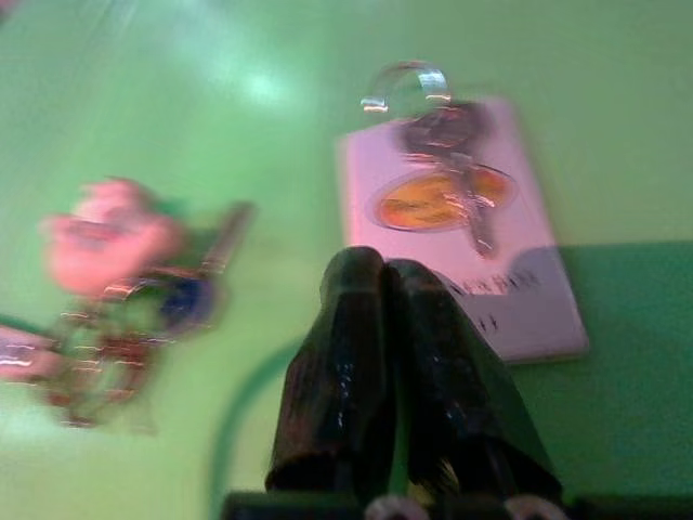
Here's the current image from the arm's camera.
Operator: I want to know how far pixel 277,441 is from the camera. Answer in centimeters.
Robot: About 6.9 cm.
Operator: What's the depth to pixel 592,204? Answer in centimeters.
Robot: Somewhere near 10.0 cm.
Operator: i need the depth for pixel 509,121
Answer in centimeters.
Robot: Looks like 11.7 cm.
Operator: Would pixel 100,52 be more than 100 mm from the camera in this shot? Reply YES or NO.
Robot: YES
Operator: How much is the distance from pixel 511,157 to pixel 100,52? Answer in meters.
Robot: Around 0.221 m.
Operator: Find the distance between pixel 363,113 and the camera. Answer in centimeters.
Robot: I'd say 13.7 cm.
